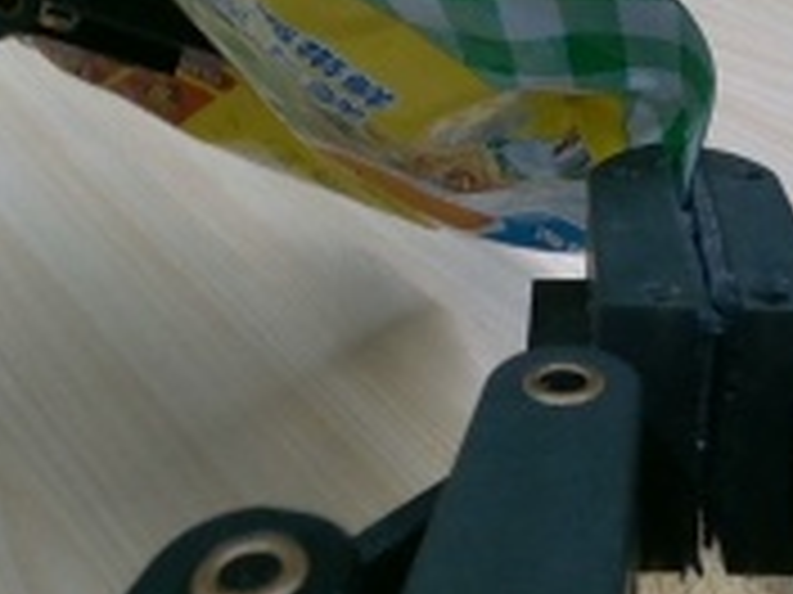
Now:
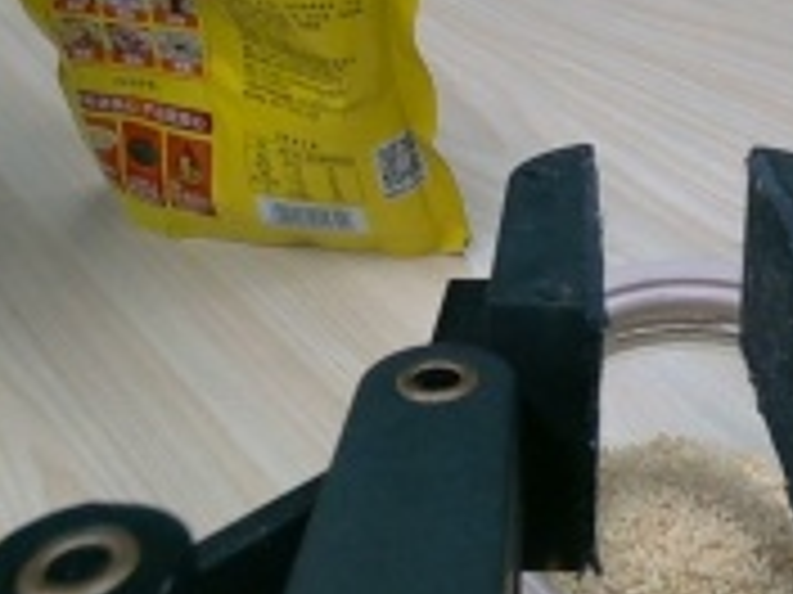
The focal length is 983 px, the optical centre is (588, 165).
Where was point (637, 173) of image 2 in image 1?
hidden
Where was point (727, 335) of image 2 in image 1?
hidden
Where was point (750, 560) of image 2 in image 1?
out of view
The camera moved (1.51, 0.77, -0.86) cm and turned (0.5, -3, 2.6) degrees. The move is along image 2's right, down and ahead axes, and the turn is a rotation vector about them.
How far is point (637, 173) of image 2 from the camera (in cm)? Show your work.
In image 1: hidden, so can't triangulate
Depth ≈ 34.3 cm
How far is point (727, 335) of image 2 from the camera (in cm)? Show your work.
In image 1: hidden, so can't triangulate
Depth ≈ 18.0 cm
